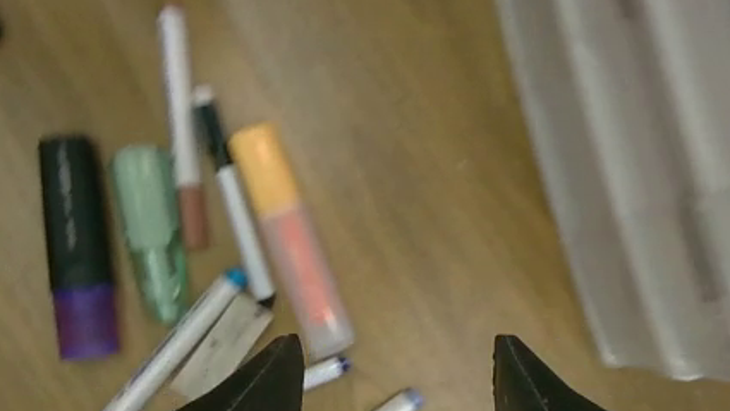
the green highlighter @ (141,179) horizontal side vs hand: Left
required lateral move for the blue-tipped white pen @ (191,327): Left
jaw tips to the blue-tipped white pen @ (191,327) forward along the gripper's axis: 10.4 cm
